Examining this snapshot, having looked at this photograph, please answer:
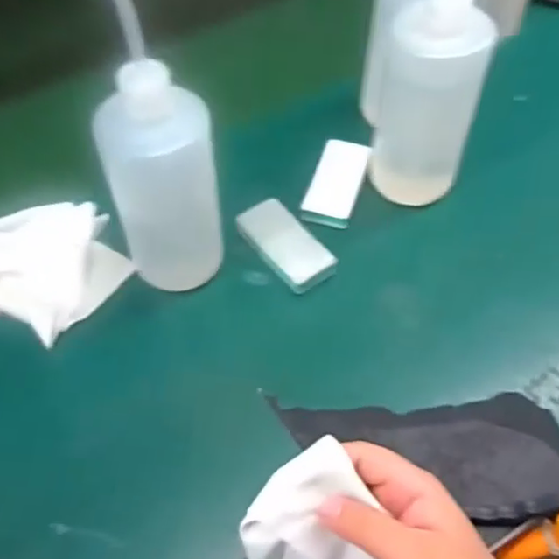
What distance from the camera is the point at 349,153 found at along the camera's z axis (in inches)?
23.20

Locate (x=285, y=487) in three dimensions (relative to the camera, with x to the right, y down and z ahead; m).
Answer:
(0.004, 0.125, 0.348)

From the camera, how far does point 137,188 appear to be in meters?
0.440

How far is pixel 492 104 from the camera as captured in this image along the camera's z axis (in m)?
0.653

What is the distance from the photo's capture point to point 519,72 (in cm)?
68.8

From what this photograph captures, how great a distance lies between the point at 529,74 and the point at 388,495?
51.2 cm

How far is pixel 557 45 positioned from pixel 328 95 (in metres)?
0.249

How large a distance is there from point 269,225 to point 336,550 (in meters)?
0.275

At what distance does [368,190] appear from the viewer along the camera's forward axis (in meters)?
0.581

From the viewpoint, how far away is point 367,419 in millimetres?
441

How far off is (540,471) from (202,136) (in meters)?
0.326

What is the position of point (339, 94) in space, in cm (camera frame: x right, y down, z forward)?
(6.7, -19.6, 73.3)

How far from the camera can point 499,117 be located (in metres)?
0.642

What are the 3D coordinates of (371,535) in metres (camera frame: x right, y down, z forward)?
(0.051, 0.145, 0.324)

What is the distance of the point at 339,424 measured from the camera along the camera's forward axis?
43.9 cm

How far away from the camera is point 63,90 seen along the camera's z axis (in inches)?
28.34

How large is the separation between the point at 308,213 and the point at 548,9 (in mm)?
423
